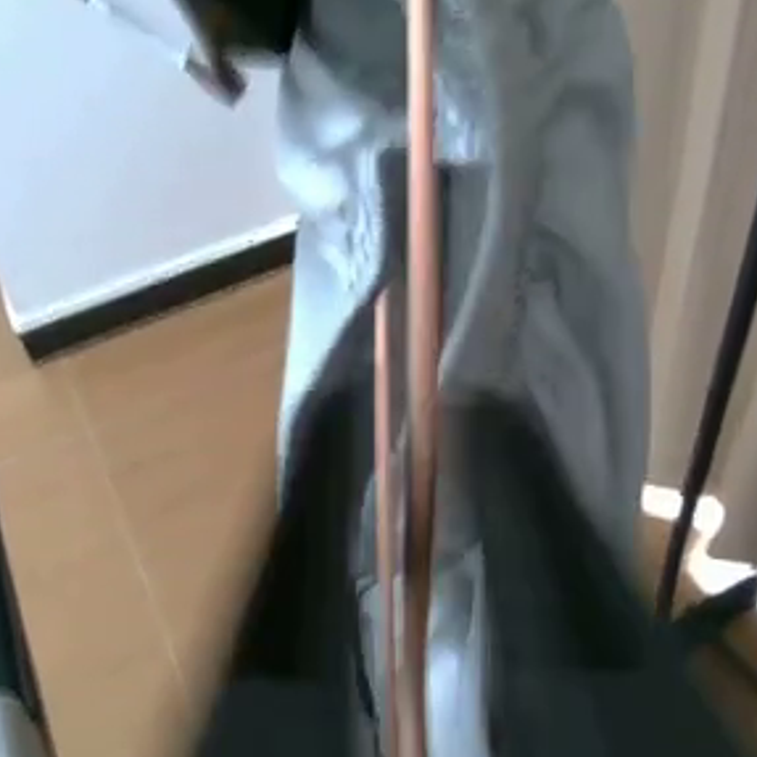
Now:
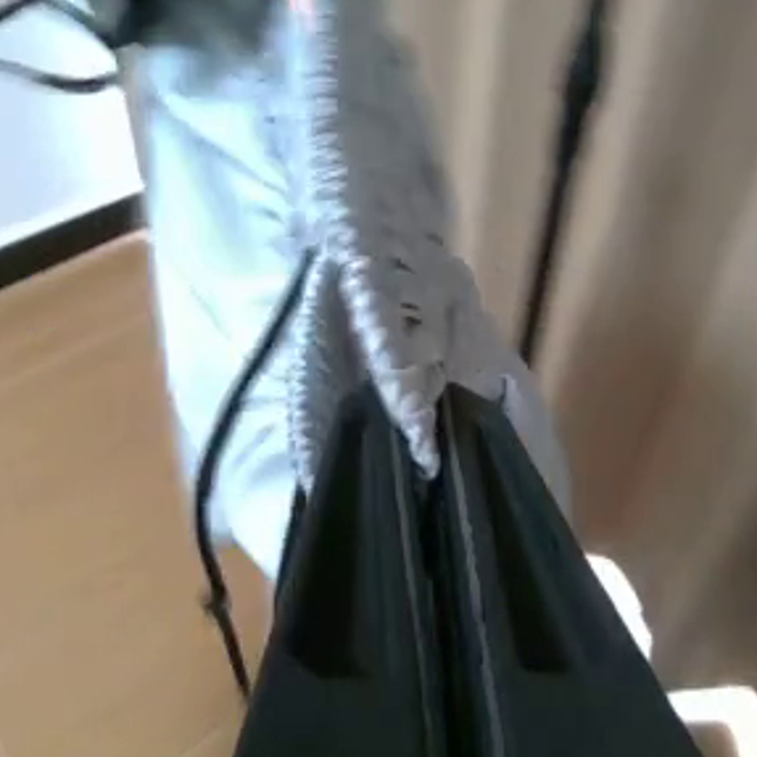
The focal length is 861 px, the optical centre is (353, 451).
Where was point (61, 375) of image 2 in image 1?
[279, 370]
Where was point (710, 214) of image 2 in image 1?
out of view
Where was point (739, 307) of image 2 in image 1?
out of view
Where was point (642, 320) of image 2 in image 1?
out of view
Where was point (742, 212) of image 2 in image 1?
out of view
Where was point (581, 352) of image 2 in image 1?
out of view
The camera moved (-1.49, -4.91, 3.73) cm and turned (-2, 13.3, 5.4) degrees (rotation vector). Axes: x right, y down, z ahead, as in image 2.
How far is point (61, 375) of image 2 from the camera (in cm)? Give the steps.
Same point in image 1: (279, 370)
Lens distortion: small
Corrected for the turn = (279, 370) rotated by (2, -13.3, -5.4) degrees = (60, 352)
Parallax in y = 352 - 375 = -23 px
Pixels from centre = 352 - 451 = -99 px
Depth = (focal length * move down - pixels from centre * move ahead) / parallax = (861 * (-4.91) - (-99) * 3.73) / (-23) = (-4227.51 - (-369.27)) / (-23) = -3858.24 / (-23) = 167.7 cm
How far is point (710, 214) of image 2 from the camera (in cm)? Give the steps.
Same point in image 1: out of view, so can't triangulate
Depth by eye ~ 84.0 cm
